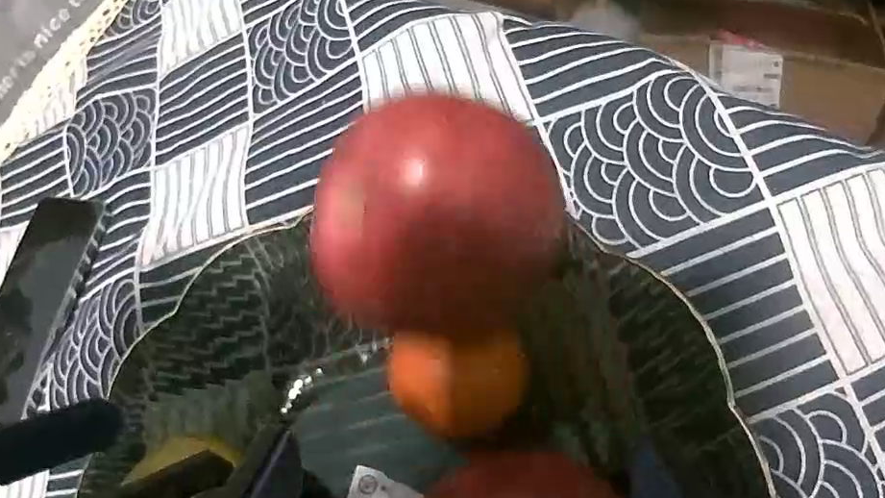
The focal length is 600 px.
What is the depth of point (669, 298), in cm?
16.6
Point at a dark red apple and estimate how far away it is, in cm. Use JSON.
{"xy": [435, 229], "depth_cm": 14.3}
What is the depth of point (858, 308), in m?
0.177
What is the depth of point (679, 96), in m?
0.222
